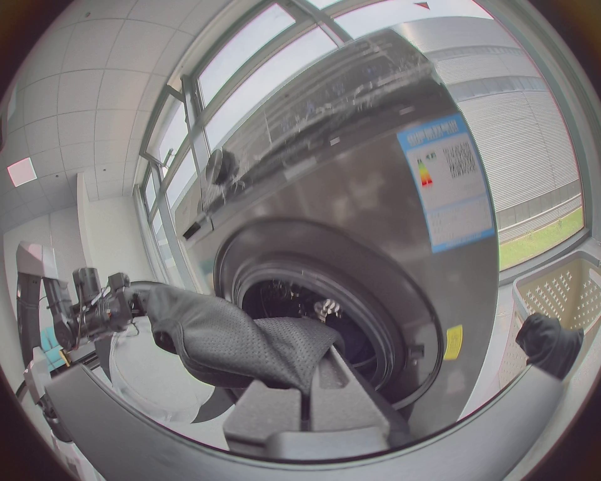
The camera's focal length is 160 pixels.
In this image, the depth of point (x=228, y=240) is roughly eleven inches.
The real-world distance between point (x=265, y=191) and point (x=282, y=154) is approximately two inches.
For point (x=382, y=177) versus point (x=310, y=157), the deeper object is point (x=310, y=157).
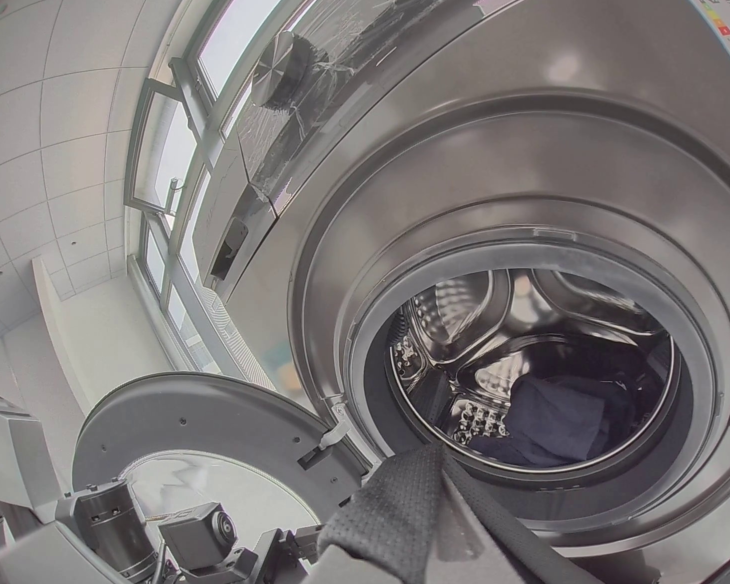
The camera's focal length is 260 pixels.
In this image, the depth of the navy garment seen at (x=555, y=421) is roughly ten inches.
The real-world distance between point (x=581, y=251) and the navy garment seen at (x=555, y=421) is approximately eleven inches.
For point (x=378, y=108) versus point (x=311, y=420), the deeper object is point (x=311, y=420).
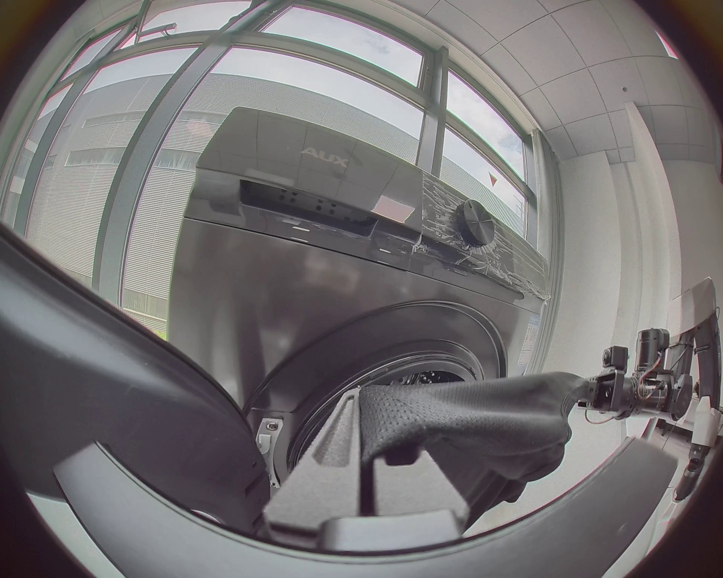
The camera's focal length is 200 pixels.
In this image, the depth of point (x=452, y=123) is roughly forty-three inches.
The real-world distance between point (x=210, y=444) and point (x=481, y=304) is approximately twelve inches.
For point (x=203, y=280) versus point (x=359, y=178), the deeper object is point (x=359, y=178).
